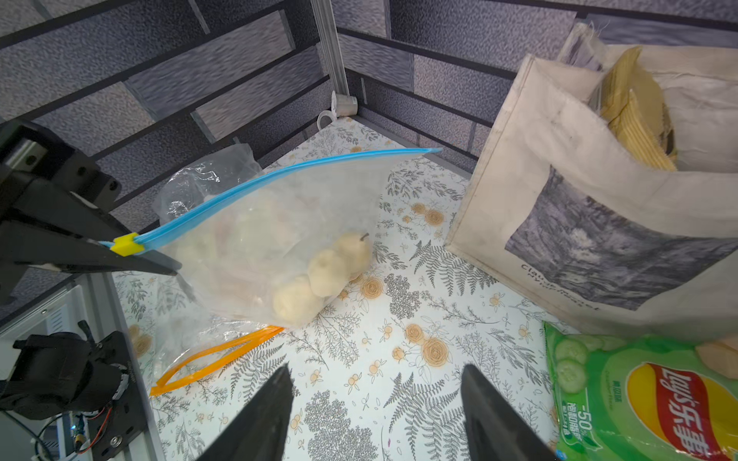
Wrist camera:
What move in the plane normal to the approach direction makes the tool tip face the green crisp packet @ column 639, row 399 head-on?
a: 27.3 centimeters left, 17.5 centimeters up
b: 27.3 centimeters right, 17.5 centimeters down
c: 27.3 centimeters right, 17.5 centimeters up
d: 27.3 centimeters left, 17.5 centimeters down
Answer: b
How far is the beige canvas tote bag @ column 559, row 191 from the end effector fingertips?
a: 15.9 centimeters
b: 53.7 centimeters
c: 29.2 centimeters
d: 8.6 centimeters
Answer: c
Where along the depth axis is the green crisp packet @ column 639, row 399, counting from the camera?
a: 26.6 centimeters
b: 55.4 centimeters
c: 12.7 centimeters
d: 6.1 centimeters
Answer: a
From the fingertips, how far forward (along the gripper axis) is the floral table cover @ column 399, row 319?
a: 12.9 centimeters
b: 18.7 centimeters
c: 27.0 centimeters
Answer: c
Quick one: lateral offset from the jaws to the floral table cover @ column 399, row 319?
a: 4.3 centimeters left
b: 4.3 centimeters right
Answer: b
